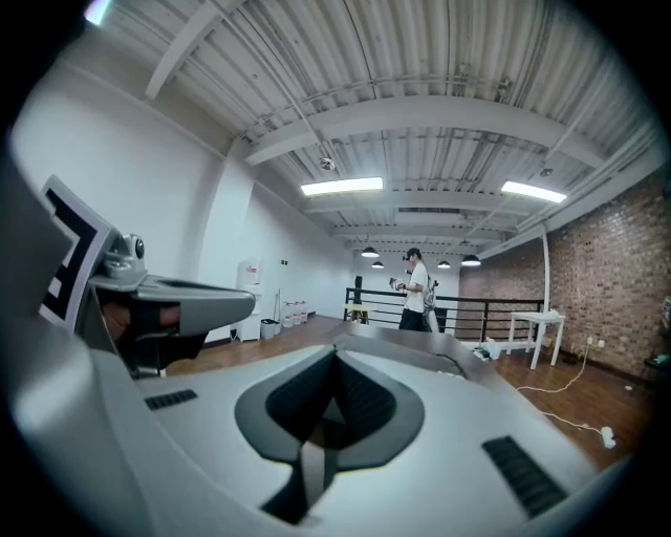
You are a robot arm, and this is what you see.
Query: Estimate how far from the lens pixel (x=268, y=174) is. Use feet.
Result: 8.5 ft
Query: Say the depth of pixel (x=398, y=234). Use feet.
Result: 15.6 ft
Query: how far away is pixel (x=296, y=283) from the camera in this shot
Use feet.
Result: 12.3 ft
Query: Tell me the distance between pixel (x=385, y=145) and pixel (x=392, y=125). Use feet.
Result: 2.4 ft
Query: In three-dimensional space, how far apart are pixel (x=268, y=174) and pixel (x=204, y=349), in feet?
Result: 10.1 ft
